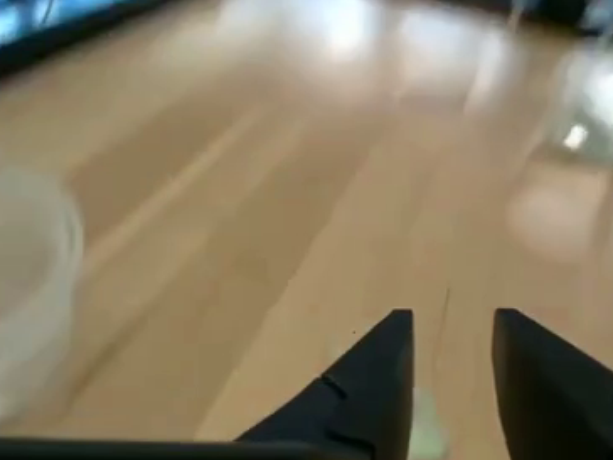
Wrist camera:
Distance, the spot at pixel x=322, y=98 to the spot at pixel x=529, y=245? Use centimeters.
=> 20 centimeters
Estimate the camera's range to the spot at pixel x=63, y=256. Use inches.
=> 11 inches
